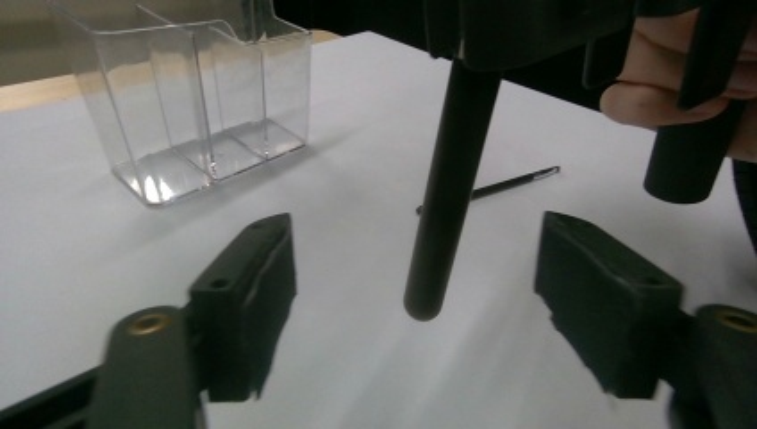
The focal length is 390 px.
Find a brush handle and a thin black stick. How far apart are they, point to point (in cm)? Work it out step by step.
Brush handle: pixel (445, 206), depth: about 9.6 cm
Thin black stick: pixel (500, 188), depth: about 29.3 cm
Offset across the image: about 7.8 cm
Depth offset = 29.3 - 9.6 = 19.7 cm
Distance = sqrt(offset across the image^2 + depth offset^2) = sqrt(7.8^2 + 19.7^2) = 21.2 cm
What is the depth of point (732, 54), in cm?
10.3
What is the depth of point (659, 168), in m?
0.158
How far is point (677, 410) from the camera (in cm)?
6.3
